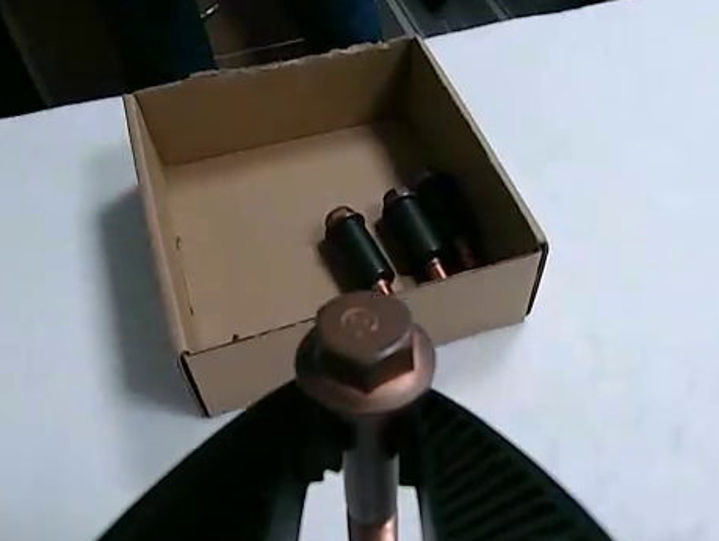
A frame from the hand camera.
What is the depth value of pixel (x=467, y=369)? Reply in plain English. In camera coordinates, pixel (x=467, y=369) has a depth of 30.7 centimeters.
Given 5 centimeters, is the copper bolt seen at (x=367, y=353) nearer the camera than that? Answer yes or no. No
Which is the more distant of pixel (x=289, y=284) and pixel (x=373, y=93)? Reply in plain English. Between pixel (x=289, y=284) and pixel (x=373, y=93), the one lying at greater depth is pixel (x=373, y=93).
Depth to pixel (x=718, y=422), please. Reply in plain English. Measured from the camera, pixel (x=718, y=422) is 28.6 centimeters away.
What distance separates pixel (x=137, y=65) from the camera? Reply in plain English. The distance from the camera to pixel (x=137, y=65) comes out to 107.4 centimeters.
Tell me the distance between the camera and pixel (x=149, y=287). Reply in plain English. In this image, the depth of pixel (x=149, y=287) is roughly 34.2 centimeters.
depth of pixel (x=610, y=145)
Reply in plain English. Relative to the camera, pixel (x=610, y=145) sits at a depth of 39.4 centimeters.
